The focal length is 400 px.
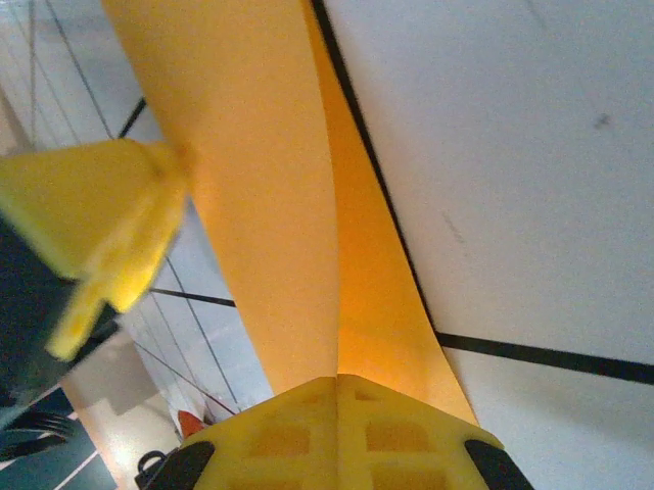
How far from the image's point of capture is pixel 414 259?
0.093m

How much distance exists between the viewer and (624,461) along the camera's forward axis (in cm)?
7.4

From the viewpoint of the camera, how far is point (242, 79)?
0.363ft

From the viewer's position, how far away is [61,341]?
0.110m

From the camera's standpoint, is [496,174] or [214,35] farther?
[214,35]

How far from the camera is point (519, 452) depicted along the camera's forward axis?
0.093m

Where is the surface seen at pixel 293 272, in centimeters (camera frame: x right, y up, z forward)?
(-1.1, -0.7, 13.3)

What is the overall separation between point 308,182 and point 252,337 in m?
0.098

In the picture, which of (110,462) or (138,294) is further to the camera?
(110,462)

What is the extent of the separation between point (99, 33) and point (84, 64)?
4.7 centimetres

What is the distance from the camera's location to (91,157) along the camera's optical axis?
10.7 centimetres

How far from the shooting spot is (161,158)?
128mm

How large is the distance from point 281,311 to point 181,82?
0.088 metres

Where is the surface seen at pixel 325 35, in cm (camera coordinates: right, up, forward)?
(0.0, 4.5, 8.5)

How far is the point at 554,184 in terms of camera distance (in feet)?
0.206

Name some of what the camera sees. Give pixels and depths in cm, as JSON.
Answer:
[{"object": "layers", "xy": [266, 184], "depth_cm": 12.4}]

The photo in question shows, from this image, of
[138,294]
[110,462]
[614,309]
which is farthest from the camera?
[110,462]

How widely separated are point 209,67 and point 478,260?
0.313 feet
